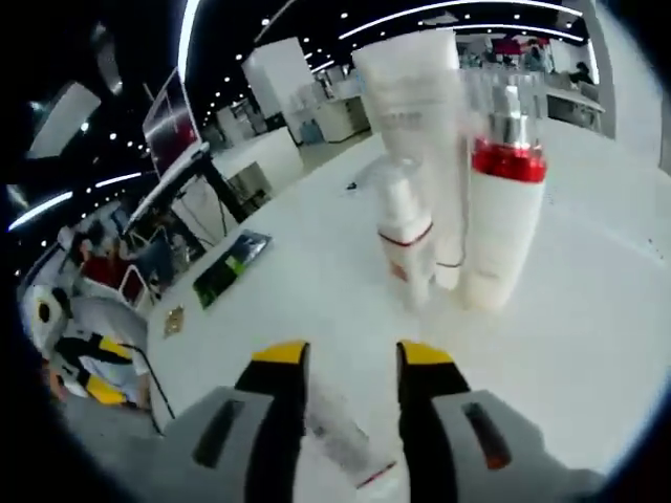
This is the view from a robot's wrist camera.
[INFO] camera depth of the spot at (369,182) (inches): 14
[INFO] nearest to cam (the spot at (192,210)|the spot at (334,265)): spot at (334,265)
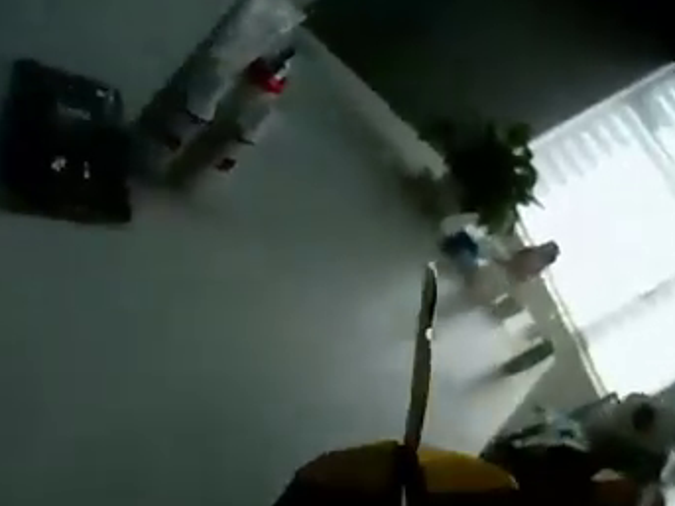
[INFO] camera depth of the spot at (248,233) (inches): 17
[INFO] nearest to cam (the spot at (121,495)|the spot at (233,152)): spot at (121,495)
